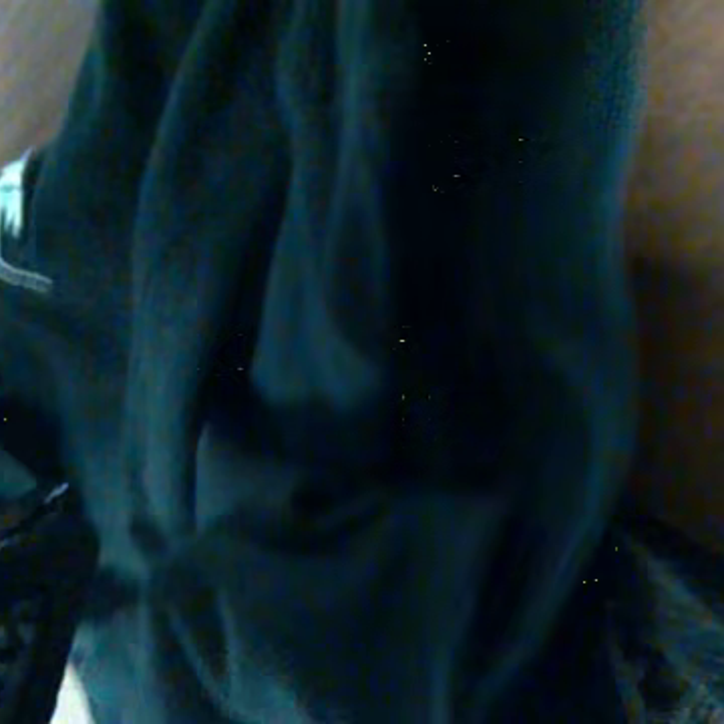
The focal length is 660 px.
**What's the left/right, up/down, in/out move that gets the jaws onto the grey-blue garment near (260, 411)? Report lengths in m. Return JSON. Count right and up and forward as positive.**
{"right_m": -0.011, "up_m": 0.015, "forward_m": 0.030}

